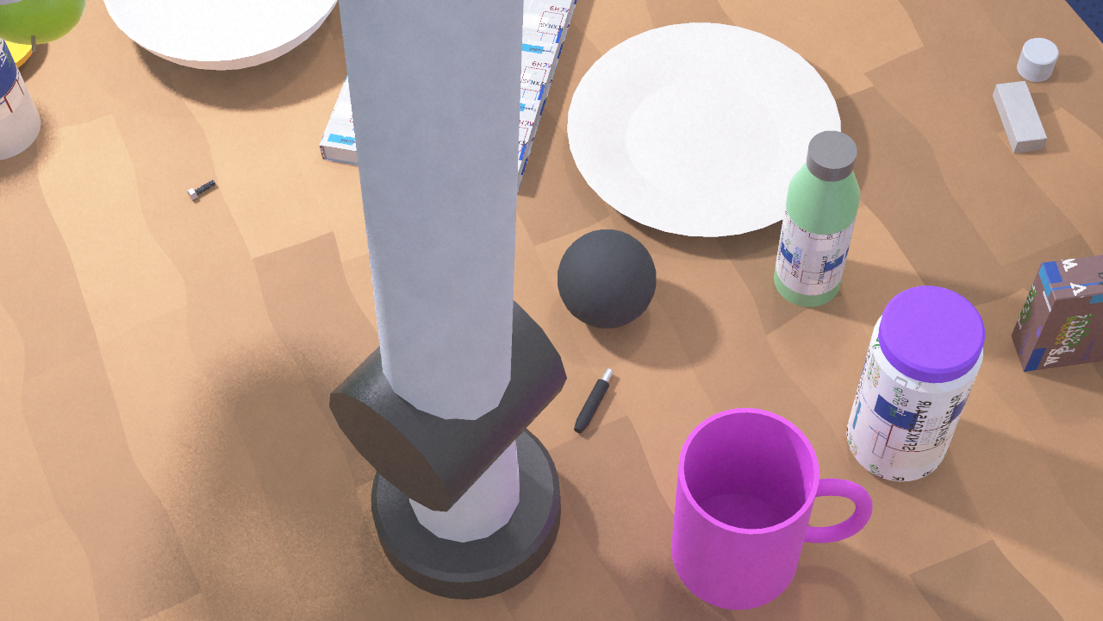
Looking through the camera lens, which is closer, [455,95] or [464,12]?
[464,12]

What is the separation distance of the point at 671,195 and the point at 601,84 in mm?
107

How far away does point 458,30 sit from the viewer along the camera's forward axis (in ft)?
1.833

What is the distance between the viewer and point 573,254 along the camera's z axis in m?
1.051

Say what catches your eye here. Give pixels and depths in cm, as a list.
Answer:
- ball [607, 279]: 103.7 cm
- mug [750, 492]: 100.9 cm

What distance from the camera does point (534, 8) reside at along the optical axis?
1.223 m

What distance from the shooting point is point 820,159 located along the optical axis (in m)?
0.979

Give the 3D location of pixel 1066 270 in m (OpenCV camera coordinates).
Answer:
(0.323, -0.025, 0.997)

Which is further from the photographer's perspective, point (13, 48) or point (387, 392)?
point (13, 48)

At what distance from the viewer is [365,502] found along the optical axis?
102.4cm

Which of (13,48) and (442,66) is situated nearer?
(442,66)

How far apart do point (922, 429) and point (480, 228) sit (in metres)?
0.389

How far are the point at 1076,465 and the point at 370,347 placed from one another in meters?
0.472

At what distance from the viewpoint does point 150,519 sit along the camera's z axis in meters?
1.021

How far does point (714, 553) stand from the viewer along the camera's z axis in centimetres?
91.7

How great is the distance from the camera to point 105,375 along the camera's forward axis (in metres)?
1.079

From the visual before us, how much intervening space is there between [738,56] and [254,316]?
0.410 metres

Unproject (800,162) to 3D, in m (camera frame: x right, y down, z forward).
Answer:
(0.180, -0.106, 1.145)
